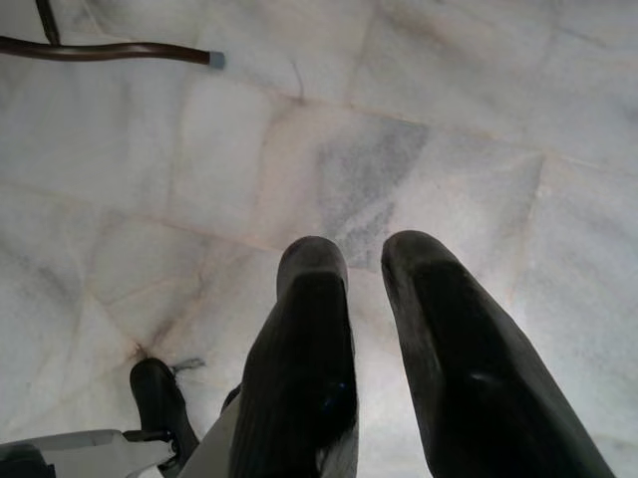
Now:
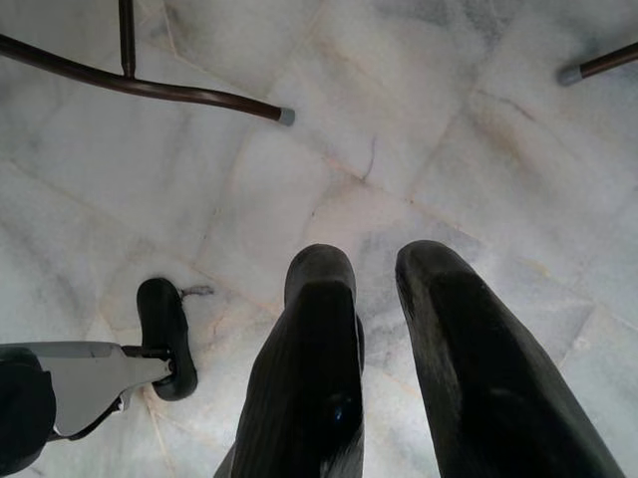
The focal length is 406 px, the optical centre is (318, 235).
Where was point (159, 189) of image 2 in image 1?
[115, 161]
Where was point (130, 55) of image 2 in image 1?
[51, 25]
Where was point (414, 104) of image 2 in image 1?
[331, 18]
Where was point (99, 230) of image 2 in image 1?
[68, 214]
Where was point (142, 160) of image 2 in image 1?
[93, 139]
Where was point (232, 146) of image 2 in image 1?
[174, 102]
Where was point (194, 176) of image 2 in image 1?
[146, 139]
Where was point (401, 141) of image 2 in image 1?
[328, 55]
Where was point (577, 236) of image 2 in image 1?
[511, 95]
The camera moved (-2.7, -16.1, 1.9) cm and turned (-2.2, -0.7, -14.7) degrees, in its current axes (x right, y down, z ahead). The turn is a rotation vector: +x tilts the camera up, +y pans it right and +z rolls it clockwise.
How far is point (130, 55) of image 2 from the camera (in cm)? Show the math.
Same point in image 1: (51, 25)
Lens distortion: small
Without the rotation = (51, 25) rotated by (2.2, 0.7, 14.7) degrees = (117, -55)
Parallax in y = -55 − 55 = -110 px
Pixels from centre = -55 − 235 = -290 px
Depth = (focal length × move down − pixels from centre × move ahead) ÷ parallax = (406 × (-16.1) − (-290) × 1.9) ÷ (-110) = (-6536.6 − (-551)) ÷ (-110) = -5985.6 ÷ (-110) = 54.4 cm
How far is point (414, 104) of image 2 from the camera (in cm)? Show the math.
Same point in image 1: (331, 18)
Lens distortion: small
Without the rotation = (331, 18) rotated by (2.2, 0.7, 14.7) degrees = (394, 9)
Parallax in y = 9 − 104 = -95 px
Pixels from centre = 9 − 235 = -226 px
Depth = (focal length × move down − pixels from centre × move ahead) ÷ parallax = (406 × (-16.1) − (-226) × 1.9) ÷ (-95) = (-6536.6 − (-429.4)) ÷ (-95) = -6107.2 ÷ (-95) = 64.3 cm
